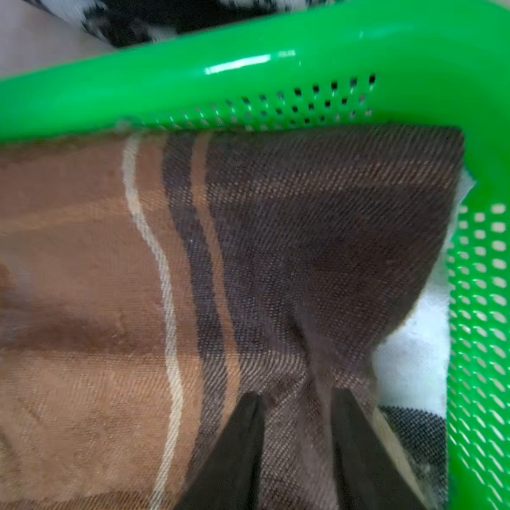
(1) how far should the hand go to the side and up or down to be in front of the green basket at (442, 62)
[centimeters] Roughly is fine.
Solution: right by 5 centimeters; up by 10 centimeters
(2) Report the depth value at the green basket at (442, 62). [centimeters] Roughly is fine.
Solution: 10 centimeters
